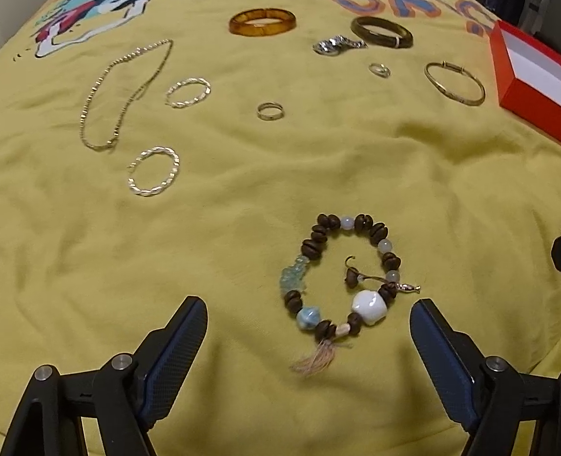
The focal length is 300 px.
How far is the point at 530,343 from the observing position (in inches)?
5.06

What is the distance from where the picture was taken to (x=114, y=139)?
0.208 metres

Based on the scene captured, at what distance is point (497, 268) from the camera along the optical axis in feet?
0.473

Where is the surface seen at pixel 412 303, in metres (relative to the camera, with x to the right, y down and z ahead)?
(0.067, 0.040, 0.140)

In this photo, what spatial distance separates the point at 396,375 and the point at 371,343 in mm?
21

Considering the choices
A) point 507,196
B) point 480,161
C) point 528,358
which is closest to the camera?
point 528,358

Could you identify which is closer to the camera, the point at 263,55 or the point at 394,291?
the point at 394,291

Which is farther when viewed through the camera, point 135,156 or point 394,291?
point 135,156

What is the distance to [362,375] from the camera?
0.420ft

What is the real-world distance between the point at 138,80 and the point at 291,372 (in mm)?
279

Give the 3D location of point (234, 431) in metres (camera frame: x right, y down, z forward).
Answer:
(-0.024, 0.096, 0.118)

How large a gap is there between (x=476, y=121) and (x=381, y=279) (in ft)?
0.592

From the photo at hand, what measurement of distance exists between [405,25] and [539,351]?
388mm

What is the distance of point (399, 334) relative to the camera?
0.135 m

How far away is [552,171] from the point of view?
0.605ft

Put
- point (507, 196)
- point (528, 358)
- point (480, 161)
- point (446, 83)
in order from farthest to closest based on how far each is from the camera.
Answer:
point (446, 83) > point (480, 161) > point (507, 196) > point (528, 358)

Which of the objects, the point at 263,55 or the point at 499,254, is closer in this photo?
the point at 499,254

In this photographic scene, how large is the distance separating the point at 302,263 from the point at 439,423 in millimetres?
115

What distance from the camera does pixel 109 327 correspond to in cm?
14.4

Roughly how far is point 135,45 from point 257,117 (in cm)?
22.2

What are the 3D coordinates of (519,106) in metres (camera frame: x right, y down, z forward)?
(0.239, -0.123, 0.214)

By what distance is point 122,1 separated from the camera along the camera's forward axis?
39.5 cm

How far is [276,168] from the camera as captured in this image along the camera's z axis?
0.601 ft
